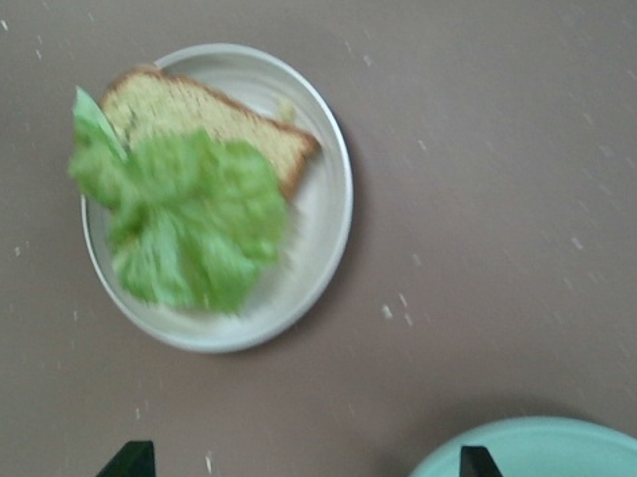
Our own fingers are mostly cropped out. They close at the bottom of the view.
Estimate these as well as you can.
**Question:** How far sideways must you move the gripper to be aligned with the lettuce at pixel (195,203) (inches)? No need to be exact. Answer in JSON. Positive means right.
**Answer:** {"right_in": -3}

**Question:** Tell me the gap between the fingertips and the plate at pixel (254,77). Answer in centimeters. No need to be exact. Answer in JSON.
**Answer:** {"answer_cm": 26}

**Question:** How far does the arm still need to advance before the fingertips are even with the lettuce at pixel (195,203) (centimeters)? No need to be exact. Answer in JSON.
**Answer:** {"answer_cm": 18}

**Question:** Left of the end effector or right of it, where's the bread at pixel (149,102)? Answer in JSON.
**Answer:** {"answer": "left"}

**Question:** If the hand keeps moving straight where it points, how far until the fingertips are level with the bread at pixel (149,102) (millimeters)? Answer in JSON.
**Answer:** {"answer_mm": 194}

